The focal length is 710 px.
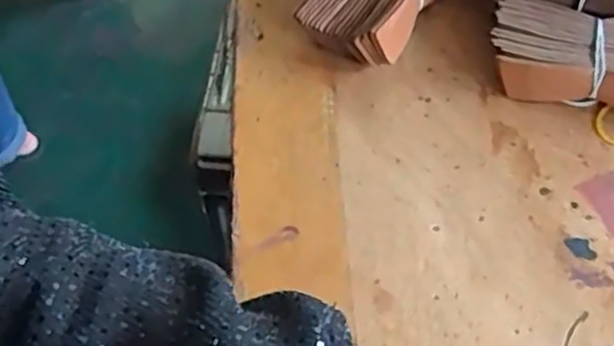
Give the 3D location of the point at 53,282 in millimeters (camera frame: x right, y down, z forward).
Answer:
(-92, 40, 273)

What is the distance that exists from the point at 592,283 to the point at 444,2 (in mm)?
245

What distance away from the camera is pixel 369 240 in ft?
1.41

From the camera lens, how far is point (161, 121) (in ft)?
5.35

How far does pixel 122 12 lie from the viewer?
1771 millimetres

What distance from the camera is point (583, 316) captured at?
39.7 cm

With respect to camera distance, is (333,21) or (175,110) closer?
(333,21)

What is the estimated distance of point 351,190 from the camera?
452 mm

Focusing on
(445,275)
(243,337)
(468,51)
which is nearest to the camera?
(243,337)

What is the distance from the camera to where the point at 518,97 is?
484 mm

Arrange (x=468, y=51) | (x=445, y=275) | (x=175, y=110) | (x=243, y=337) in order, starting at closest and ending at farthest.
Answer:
(x=243, y=337) → (x=445, y=275) → (x=468, y=51) → (x=175, y=110)

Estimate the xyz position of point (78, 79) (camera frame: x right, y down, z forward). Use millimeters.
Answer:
(-523, -217, 1719)

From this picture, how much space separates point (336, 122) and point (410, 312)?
0.468 ft

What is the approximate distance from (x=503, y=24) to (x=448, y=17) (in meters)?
0.06

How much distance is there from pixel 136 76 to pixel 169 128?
0.17m

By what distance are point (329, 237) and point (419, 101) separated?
0.12 metres

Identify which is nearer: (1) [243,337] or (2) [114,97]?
(1) [243,337]

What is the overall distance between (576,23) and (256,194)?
253 millimetres

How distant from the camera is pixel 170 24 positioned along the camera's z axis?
1741mm

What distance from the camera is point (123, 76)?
170.1 centimetres

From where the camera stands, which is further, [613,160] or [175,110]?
[175,110]

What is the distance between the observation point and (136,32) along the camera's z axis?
1.74 metres

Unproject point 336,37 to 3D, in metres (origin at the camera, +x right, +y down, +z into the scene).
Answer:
(0.021, -0.092, 0.489)
